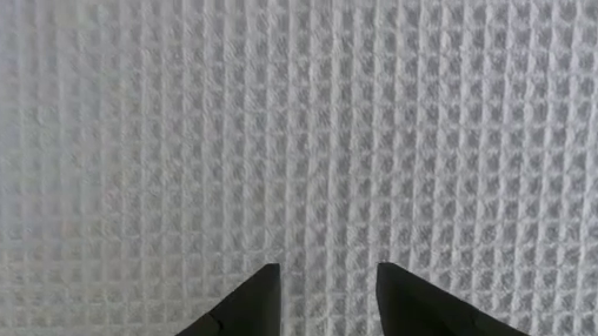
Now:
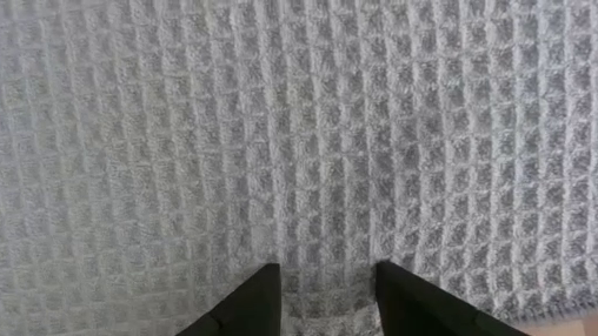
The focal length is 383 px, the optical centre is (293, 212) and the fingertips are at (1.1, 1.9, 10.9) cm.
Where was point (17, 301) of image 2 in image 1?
[22, 287]
